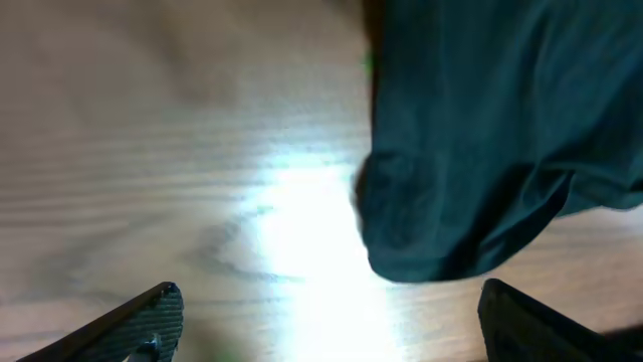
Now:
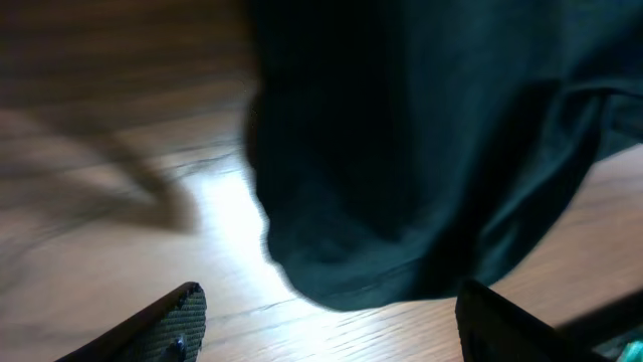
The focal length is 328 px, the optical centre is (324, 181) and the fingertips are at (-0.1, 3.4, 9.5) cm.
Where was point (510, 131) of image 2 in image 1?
[504, 190]
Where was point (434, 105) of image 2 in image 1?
[458, 170]
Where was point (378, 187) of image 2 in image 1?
[422, 210]
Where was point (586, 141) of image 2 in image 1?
[553, 199]
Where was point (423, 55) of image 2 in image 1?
[454, 145]
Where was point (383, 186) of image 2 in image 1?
[425, 210]
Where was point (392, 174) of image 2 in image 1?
[431, 204]
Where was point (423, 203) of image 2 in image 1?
[447, 223]
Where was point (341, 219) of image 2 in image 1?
[401, 223]
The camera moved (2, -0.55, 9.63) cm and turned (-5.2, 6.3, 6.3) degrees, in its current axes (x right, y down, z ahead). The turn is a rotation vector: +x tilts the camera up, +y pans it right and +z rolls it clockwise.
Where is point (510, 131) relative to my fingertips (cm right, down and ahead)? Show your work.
Same point in image 1: (504, 190)
Lens distortion: small
With the camera's turn undone = (504, 190) rotated by (5.2, -6.3, -6.3) degrees = (459, 144)
Parallax in x = 459 − 510 = -51 px
Pixels from centre = 459 − 324 = 135 px
Depth = (focal length × move right − pixels from centre × move ahead) / parallax = (328 × 2 − 135 × 9.63) / (-51) = (656 − 1300.05) / (-51) = -644.05 / (-51) = 12.6 cm
Right of the camera = (x − centre x) × depth / focal length = (510 − 324) × 12.6 / 328 = 7.1 cm
Down from the camera = (y − centre y) × depth / focal length = (131 − 181) × 12.6 / 328 = -1.9 cm
Offset = (right, down, depth) − fingertips = (7.1, -1.9, 12.6) − (-0.1, 3.4, 9.5) = (7.2, -5.3, 3.1) cm
Is that point where the fingertips would close? no
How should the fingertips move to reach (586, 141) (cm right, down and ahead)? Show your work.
Same point in image 1: (553, 199)
Lens distortion: small
With the camera's turn undone = (553, 199) rotated by (5.2, -6.3, -6.3) degrees = (502, 147)
Parallax in x = 502 − 586 = -84 px
Pixels from centre = 502 − 324 = 178 px
Depth = (focal length × move right − pixels from centre × move ahead) / parallax = (328 × 2 − 178 × 9.63) / (-84) = (656 − 1714.14) / (-84) = -1058.14 / (-84) = 12.6 cm
Right of the camera = (x − centre x) × depth / focal length = (586 − 324) × 12.6 / 328 = 10.1 cm
Down from the camera = (y − centre y) × depth / focal length = (141 − 181) × 12.6 / 328 = -1.5 cm
Offset = (right, down, depth) − fingertips = (10.1, -1.5, 12.6) − (-0.1, 3.4, 9.5) = (10.2, -4.9, 3.1) cm
Is that point where the fingertips would close? no
